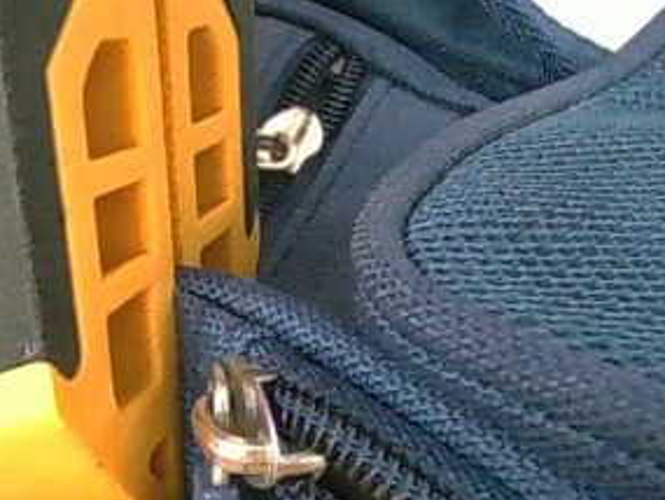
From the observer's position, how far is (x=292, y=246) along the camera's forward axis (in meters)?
0.142

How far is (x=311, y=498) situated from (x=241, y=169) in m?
0.044

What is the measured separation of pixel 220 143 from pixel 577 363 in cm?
4.9

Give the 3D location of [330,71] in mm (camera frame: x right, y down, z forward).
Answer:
(-1, -29, 155)

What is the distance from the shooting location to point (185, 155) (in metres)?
0.098

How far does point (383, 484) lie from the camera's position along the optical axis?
84mm

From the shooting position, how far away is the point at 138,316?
0.084 meters

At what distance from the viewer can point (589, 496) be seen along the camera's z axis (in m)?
0.080

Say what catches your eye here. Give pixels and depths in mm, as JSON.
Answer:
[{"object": "metal zip slider", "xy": [236, 421], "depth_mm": 85}]

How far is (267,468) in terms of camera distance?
0.272 feet

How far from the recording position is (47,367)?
6.8cm

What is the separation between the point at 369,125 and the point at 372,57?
12 mm

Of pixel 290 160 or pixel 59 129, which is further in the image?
pixel 290 160

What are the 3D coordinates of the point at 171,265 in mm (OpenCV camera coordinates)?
(-17, 2, 93)

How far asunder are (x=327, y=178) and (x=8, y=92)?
0.086 m

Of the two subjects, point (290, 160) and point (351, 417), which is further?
point (290, 160)

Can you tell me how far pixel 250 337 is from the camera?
89mm
